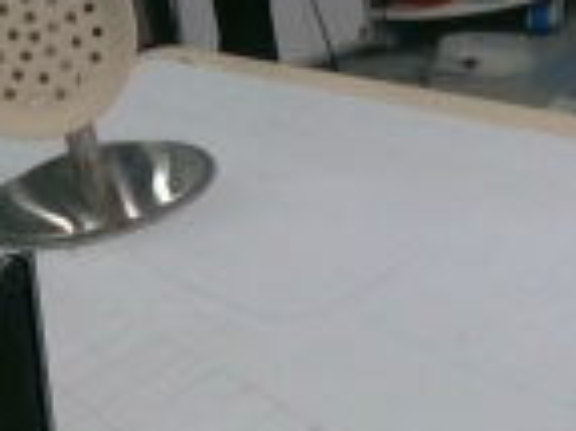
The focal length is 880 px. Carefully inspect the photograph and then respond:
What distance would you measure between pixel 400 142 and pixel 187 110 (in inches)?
7.71

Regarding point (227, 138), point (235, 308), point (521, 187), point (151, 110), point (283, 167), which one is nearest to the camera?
point (235, 308)

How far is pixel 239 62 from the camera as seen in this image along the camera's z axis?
0.750 m

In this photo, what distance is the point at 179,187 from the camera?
513mm

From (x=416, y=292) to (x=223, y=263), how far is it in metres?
0.102

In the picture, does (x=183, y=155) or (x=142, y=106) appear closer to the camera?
(x=183, y=155)

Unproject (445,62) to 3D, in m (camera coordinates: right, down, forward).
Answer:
(0.511, -0.494, 2.863)

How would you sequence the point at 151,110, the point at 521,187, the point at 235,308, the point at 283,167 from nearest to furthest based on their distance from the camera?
the point at 235,308
the point at 521,187
the point at 283,167
the point at 151,110

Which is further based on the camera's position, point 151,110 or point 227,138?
point 151,110

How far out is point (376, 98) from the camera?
1.982 ft

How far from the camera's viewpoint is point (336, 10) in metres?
2.760

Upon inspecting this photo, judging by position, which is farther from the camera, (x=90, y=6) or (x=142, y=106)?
(x=142, y=106)

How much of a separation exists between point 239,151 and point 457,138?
13.7 centimetres

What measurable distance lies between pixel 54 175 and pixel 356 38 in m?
2.371

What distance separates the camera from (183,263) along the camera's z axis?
43.3cm

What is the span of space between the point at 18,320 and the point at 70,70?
39.6 cm

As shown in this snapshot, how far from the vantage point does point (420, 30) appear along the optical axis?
3.157 metres

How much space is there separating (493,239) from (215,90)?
0.340 meters

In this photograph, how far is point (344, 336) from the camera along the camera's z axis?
1.148 ft

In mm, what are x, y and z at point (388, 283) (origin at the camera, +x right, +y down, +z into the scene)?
(44, 30, 381)

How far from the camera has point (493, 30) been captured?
3.114m

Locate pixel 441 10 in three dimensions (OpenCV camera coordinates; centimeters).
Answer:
(51.5, -68.6, 297.0)

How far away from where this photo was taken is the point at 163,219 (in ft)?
1.589
